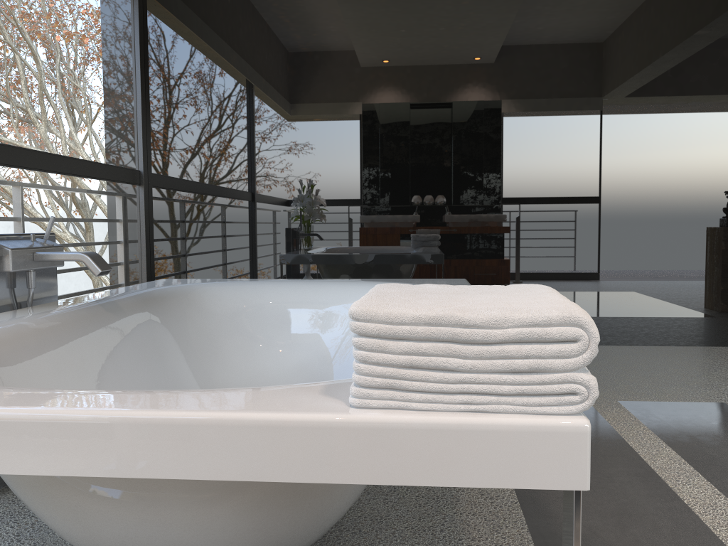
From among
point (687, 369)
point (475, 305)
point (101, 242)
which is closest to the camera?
point (475, 305)

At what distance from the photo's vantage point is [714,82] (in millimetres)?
3637

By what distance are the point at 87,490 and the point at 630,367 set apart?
2.83 m

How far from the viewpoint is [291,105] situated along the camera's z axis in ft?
12.6

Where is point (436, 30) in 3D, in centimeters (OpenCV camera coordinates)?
(43, -141, 375)

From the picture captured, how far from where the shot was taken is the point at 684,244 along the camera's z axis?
12.2 ft

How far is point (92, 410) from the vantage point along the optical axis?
0.79 metres

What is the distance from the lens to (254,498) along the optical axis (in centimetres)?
104

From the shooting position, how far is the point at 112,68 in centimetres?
729

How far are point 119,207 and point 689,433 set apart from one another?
6.37 meters

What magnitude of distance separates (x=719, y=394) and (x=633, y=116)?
5.72 ft

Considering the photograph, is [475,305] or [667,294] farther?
[667,294]

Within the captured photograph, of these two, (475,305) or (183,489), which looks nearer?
(475,305)

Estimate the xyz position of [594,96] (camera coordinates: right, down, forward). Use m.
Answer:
(1.35, -1.00, 3.70)

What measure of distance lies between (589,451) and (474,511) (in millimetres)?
972

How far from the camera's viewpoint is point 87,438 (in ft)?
2.56

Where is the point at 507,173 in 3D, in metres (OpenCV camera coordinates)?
(0.86, -0.56, 3.77)

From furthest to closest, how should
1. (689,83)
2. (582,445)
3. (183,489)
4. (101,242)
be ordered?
(101,242)
(689,83)
(183,489)
(582,445)

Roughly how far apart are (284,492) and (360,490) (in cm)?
24

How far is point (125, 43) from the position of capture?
7.44 m

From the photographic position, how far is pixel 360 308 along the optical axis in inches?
30.5

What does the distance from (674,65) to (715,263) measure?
118 centimetres

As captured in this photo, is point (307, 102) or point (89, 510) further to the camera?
point (307, 102)
